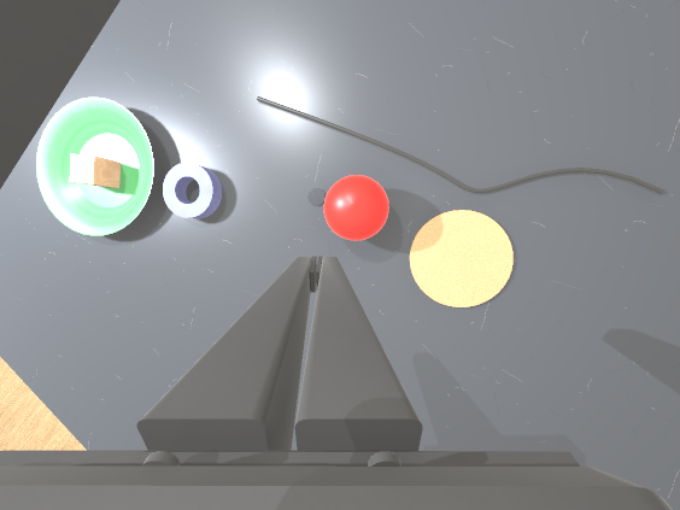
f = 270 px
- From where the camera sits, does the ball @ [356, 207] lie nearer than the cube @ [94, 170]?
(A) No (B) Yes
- B
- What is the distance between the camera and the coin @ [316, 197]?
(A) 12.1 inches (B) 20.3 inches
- A
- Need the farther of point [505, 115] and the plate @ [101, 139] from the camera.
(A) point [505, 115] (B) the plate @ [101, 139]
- B
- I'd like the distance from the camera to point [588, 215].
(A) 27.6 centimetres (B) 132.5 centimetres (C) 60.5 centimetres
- A
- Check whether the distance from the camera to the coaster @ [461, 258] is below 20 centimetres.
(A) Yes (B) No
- B
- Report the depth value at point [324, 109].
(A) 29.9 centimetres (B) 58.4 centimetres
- A
